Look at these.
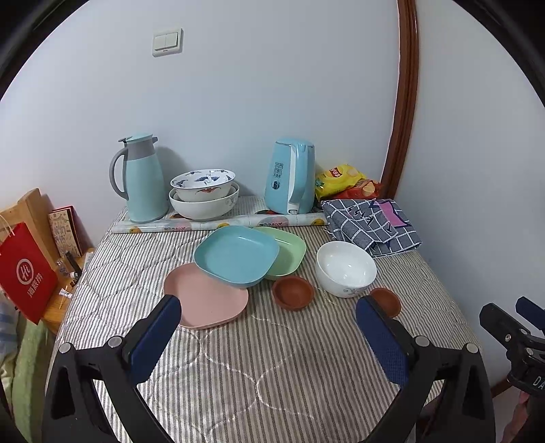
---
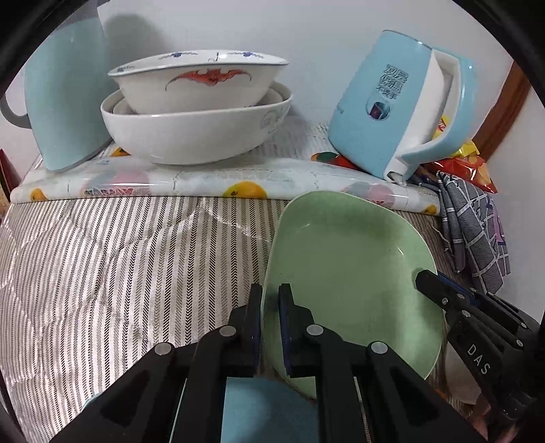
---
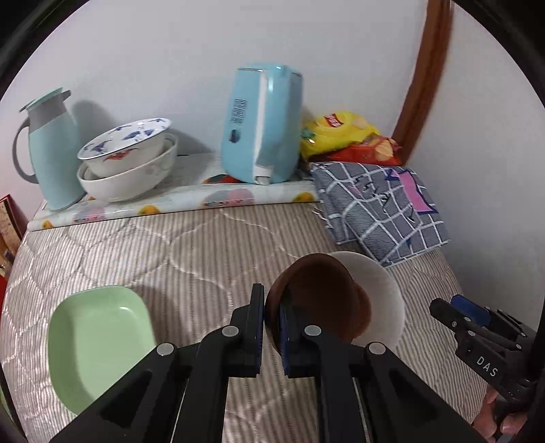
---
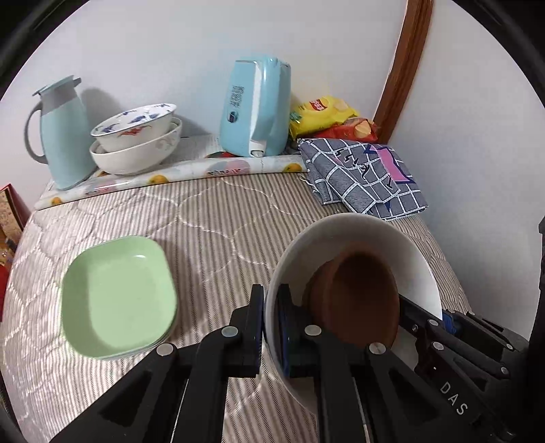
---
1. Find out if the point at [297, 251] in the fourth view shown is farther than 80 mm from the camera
Yes.
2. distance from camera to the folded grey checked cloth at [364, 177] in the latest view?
372 mm.
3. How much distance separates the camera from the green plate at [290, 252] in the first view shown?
475 mm.
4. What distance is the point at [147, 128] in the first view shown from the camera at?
506 mm.
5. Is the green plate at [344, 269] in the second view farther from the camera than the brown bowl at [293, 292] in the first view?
No.
